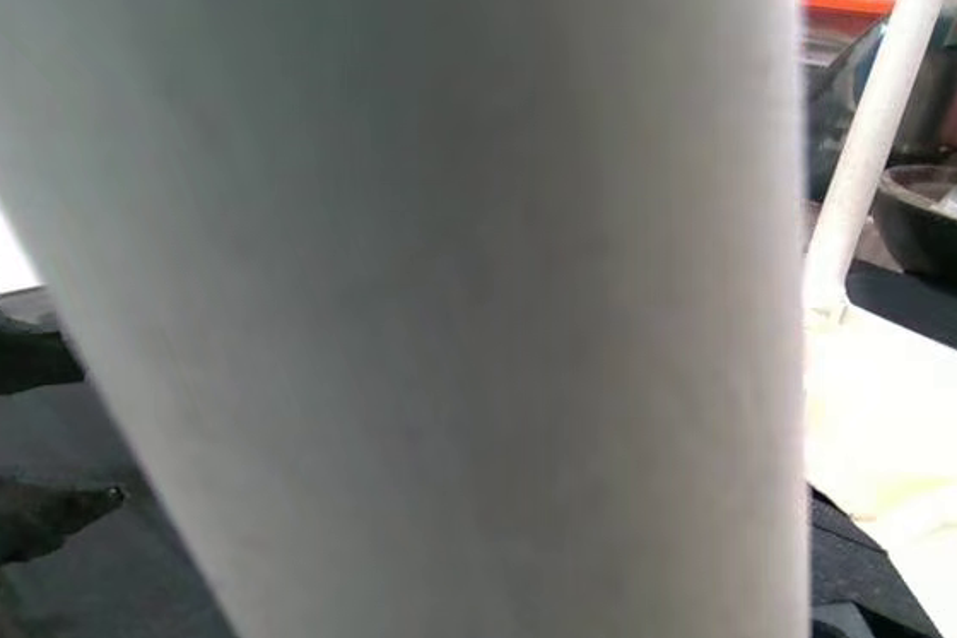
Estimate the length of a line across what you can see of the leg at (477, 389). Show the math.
Real size ≈ 5.8 cm
Endpoints: (98, 389), (802, 389)
Size in the image = 802 - 98 = 704 px
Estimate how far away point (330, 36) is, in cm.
3.9
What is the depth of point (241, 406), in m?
0.051
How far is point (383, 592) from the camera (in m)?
0.056
